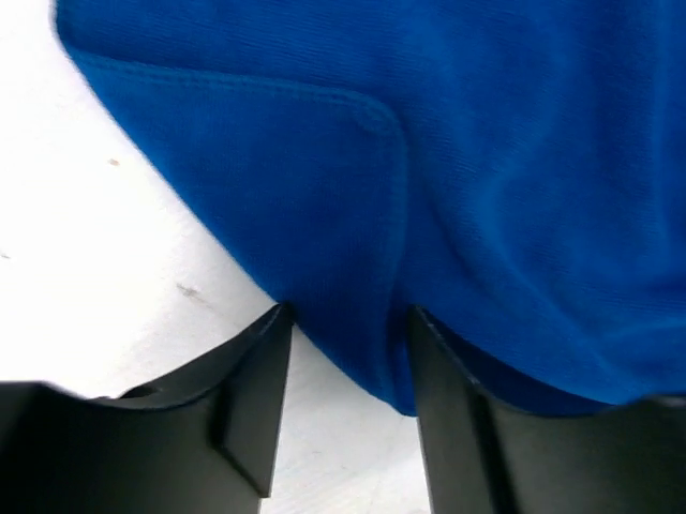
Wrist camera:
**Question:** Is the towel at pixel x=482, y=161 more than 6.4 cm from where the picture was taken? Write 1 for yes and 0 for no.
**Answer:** 1

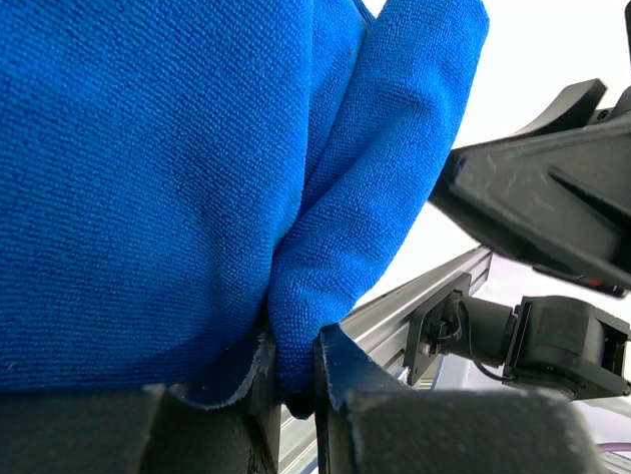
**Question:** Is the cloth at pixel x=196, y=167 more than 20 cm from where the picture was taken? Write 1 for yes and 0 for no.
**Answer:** 0

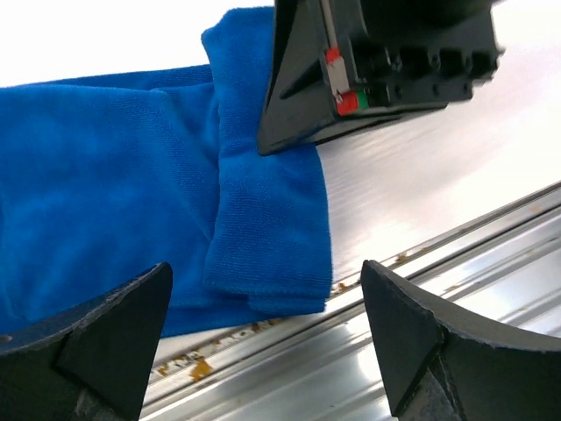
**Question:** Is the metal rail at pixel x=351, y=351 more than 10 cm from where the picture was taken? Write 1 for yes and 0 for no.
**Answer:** 1

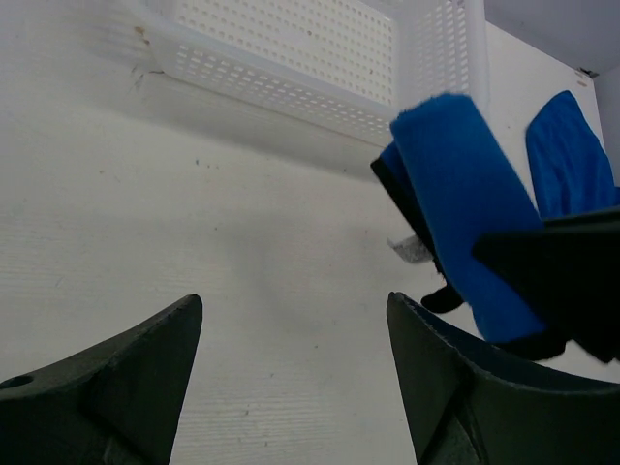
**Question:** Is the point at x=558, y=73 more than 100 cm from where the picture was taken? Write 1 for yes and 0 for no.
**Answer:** 0

